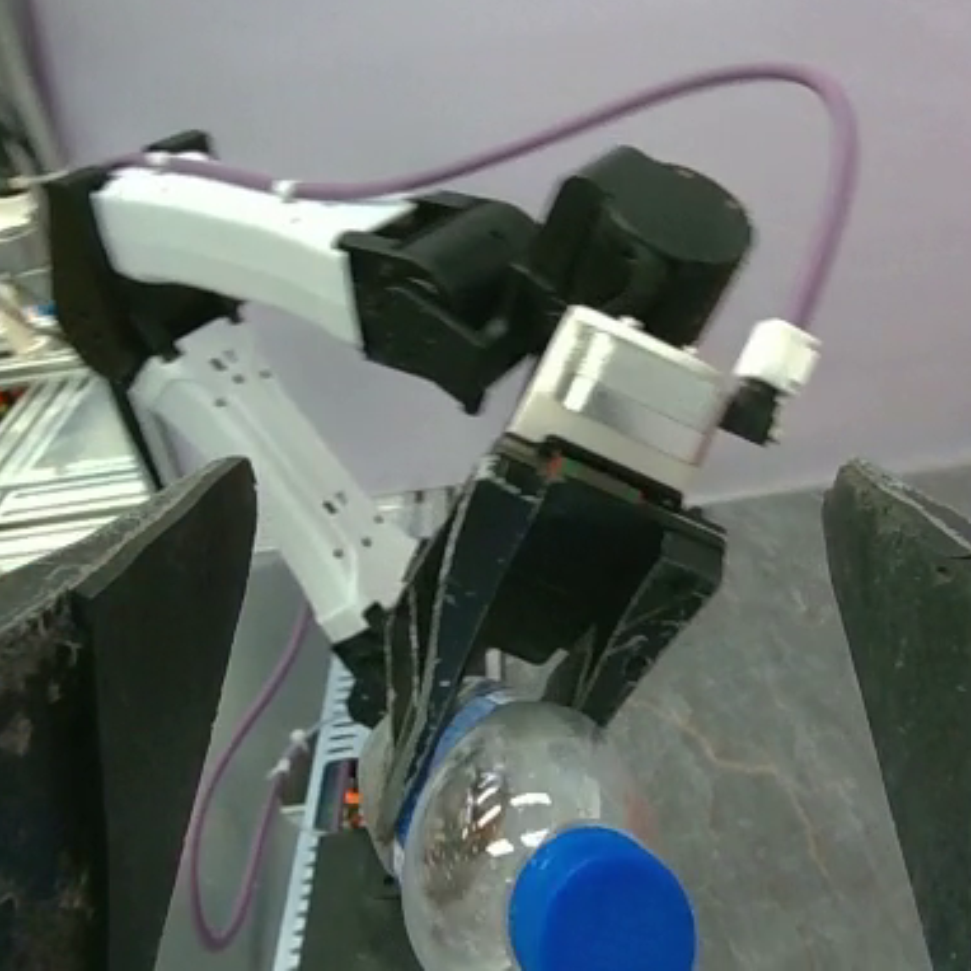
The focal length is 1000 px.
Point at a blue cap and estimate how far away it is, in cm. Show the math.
Location: (598, 906)
Edges: (512, 898), (687, 898)
Span in the image = 687 - 512 = 175 px
True span: about 3.1 cm
Depth = focal length * true span / span in the image = 1000 * 3.1 / 175 = 17.7 cm
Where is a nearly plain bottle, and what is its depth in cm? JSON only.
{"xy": [502, 837], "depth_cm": 21.3}
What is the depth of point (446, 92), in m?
0.761
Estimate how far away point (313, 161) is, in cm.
78.1
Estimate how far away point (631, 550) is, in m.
0.314
